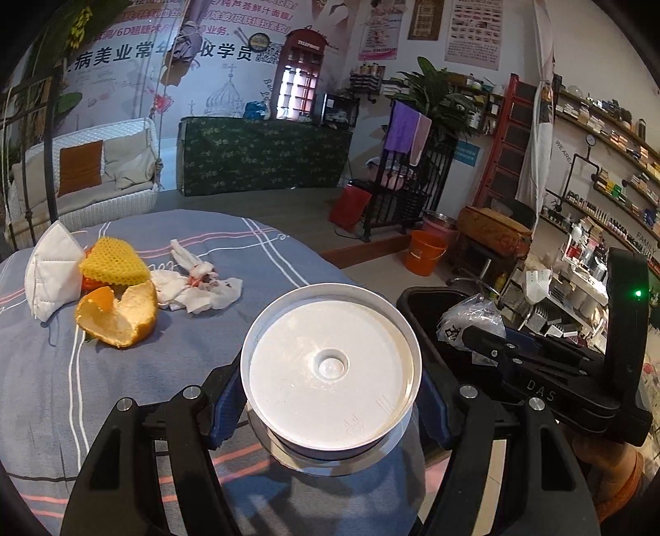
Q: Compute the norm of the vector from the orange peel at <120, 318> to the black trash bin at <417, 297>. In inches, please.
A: Roughly 18.6 in.
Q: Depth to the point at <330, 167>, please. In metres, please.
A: Approximately 2.780 m.
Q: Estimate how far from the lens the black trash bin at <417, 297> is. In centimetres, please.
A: The depth is 46.4 cm.
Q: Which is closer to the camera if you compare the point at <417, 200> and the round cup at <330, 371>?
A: Looks like the round cup at <330, 371>.
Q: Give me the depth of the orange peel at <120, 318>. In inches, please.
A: Close to 8.0 in.
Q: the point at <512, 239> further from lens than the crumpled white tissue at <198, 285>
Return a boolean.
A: True
